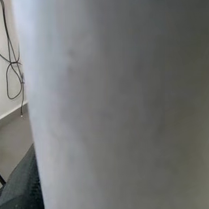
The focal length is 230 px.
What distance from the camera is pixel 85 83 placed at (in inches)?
1.91

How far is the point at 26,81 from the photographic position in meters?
0.058

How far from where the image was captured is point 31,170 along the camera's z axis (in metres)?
0.068

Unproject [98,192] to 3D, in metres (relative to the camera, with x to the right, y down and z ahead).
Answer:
(-0.002, 0.022, 0.058)

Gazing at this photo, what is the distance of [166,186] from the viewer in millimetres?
57

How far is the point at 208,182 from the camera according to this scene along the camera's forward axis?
0.058 meters

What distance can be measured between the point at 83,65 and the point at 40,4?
0.050 feet

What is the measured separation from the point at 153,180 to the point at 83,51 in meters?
0.035

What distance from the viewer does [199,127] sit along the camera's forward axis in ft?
0.167

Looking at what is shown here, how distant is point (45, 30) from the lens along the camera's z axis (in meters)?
0.047

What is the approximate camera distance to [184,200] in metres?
0.059

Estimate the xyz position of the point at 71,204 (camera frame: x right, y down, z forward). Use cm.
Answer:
(-0.9, 2.7, 6.1)

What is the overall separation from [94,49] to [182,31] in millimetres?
17

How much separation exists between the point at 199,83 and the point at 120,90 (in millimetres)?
16

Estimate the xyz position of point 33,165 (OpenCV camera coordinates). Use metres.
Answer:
(-0.022, 0.018, 0.069)

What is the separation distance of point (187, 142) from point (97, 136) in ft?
0.066

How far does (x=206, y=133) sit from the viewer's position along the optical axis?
52mm
